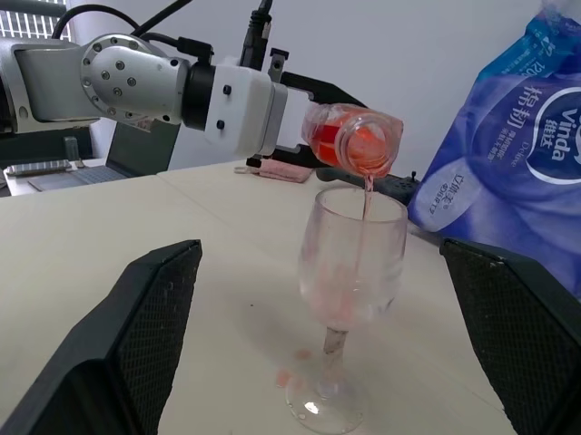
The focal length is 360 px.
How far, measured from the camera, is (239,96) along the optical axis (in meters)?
0.189

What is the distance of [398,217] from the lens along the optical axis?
0.225m

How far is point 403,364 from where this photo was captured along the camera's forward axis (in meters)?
0.329

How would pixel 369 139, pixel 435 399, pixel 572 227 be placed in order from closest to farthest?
1. pixel 369 139
2. pixel 435 399
3. pixel 572 227

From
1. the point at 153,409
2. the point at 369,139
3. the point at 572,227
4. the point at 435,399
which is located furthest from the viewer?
the point at 572,227

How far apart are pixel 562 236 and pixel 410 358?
0.254 metres

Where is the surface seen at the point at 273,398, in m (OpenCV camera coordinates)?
(-0.010, 0.143, 0.285)

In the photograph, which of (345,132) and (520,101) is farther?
(520,101)

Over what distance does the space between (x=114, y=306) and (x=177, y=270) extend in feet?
0.064

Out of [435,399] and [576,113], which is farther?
[576,113]

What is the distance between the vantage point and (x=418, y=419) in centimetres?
28.0

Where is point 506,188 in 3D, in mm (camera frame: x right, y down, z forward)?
(294, -41, 474)

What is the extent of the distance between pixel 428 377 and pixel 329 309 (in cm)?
15.3

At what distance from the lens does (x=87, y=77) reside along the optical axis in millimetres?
225

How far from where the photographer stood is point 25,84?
9.19 inches

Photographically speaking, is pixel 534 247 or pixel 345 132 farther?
pixel 534 247

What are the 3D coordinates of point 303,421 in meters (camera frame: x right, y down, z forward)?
(0.013, 0.153, 0.269)

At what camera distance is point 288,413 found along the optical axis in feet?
0.896

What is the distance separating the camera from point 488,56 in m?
0.573

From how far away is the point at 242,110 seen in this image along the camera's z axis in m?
0.188

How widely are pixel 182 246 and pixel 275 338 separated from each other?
10.90 inches

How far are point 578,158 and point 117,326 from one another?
1.770ft

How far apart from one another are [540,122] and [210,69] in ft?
1.477
